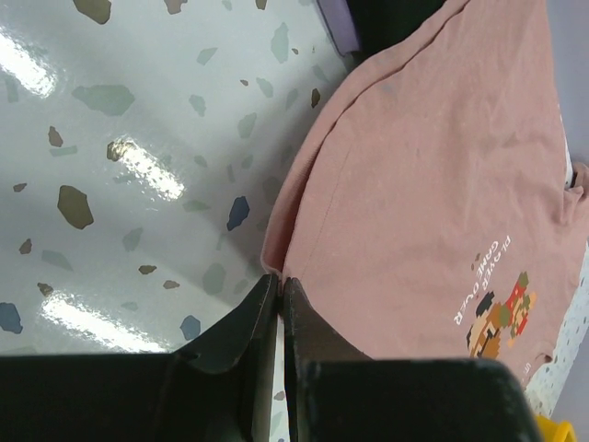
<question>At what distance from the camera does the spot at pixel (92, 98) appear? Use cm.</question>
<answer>16.1</answer>
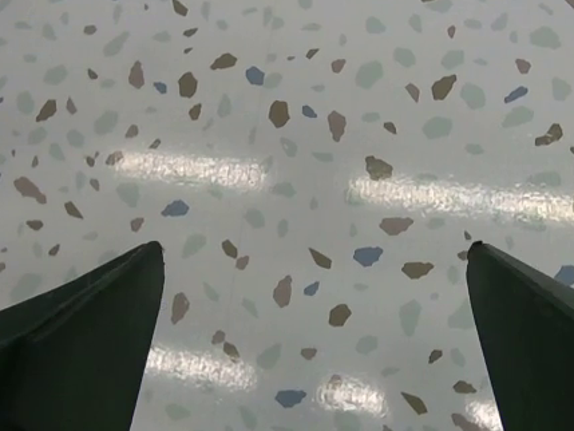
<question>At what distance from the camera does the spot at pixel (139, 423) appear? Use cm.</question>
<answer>35.7</answer>
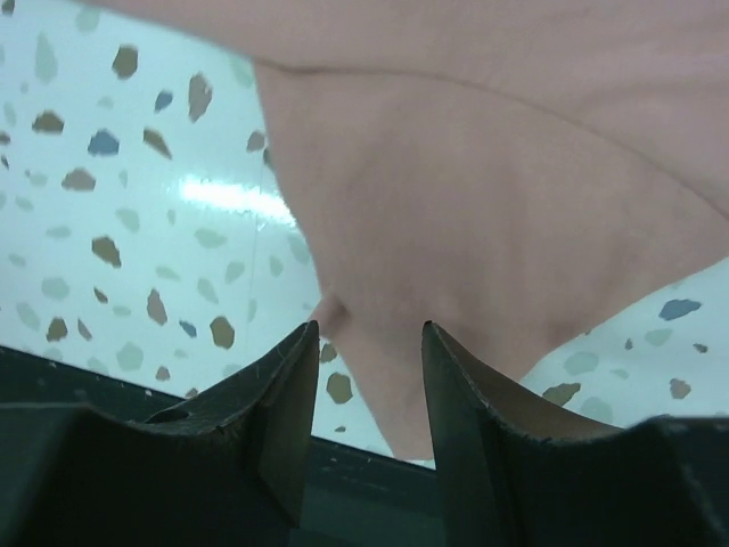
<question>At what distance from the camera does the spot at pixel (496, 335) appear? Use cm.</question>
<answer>21.1</answer>
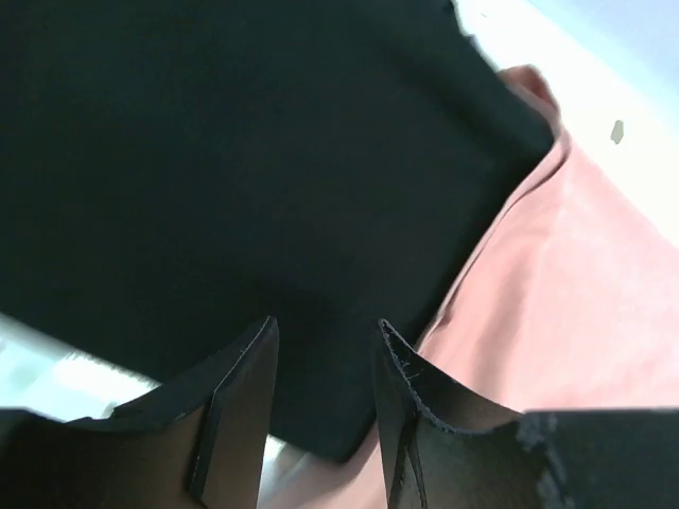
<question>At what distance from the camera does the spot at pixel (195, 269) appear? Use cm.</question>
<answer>18.2</answer>
